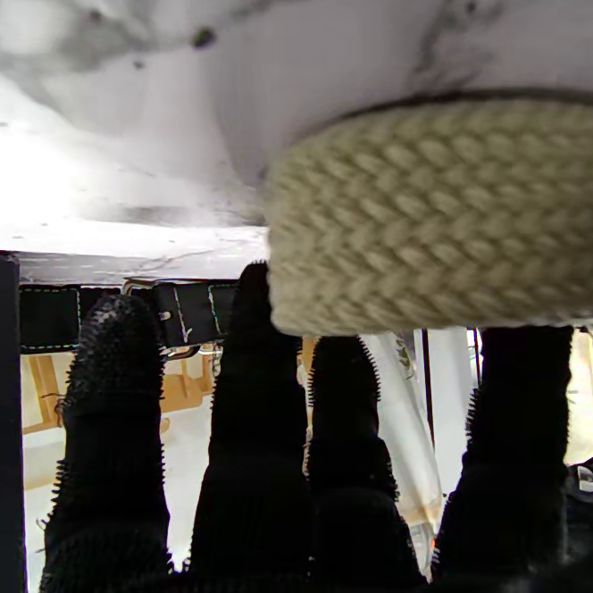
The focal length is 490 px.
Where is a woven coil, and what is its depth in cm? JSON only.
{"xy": [453, 207], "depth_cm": 7.0}
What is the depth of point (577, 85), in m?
0.070
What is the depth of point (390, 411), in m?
1.377
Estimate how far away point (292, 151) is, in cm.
8.2
